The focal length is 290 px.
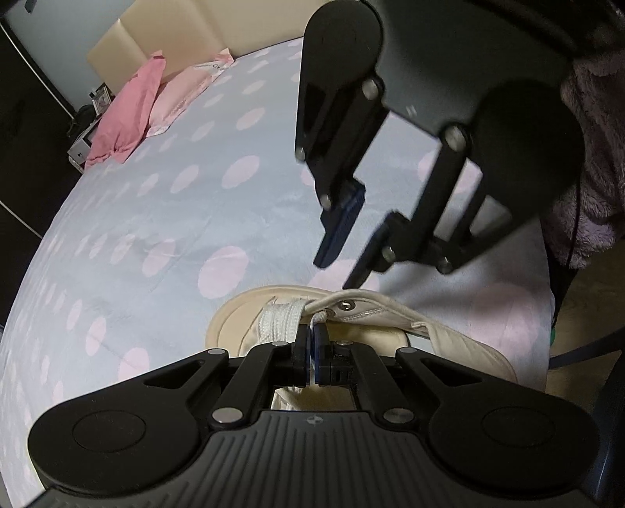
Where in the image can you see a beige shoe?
[374, 312]

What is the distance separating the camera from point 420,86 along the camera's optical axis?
9.1cm

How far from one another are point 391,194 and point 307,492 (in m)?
0.306

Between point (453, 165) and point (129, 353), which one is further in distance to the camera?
point (129, 353)

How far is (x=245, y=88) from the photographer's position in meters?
0.672

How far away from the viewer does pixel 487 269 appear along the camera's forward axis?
0.228m

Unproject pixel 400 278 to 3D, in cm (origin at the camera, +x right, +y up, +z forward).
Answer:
(7.7, -1.4, 25.6)

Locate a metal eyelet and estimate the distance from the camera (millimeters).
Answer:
[346, 304], 178 millimeters

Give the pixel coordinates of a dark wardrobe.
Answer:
(23, 136)

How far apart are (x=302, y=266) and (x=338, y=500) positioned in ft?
0.882

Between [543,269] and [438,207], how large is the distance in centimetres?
19.4

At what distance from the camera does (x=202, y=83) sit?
85.4 cm

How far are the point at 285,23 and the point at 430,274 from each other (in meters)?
1.009

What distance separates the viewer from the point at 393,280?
0.847 ft

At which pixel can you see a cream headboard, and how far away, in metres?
[164, 35], 0.842 metres

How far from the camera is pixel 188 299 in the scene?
33.6cm

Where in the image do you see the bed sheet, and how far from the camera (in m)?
[175,218], 0.448 m

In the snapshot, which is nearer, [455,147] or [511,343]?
[455,147]

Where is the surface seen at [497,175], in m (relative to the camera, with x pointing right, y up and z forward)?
(0.063, 0.030, 0.083)

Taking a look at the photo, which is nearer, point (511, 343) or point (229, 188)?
point (511, 343)

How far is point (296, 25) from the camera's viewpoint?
2.508 ft

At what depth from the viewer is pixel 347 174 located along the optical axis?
141 mm

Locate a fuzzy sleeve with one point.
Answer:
[593,156]
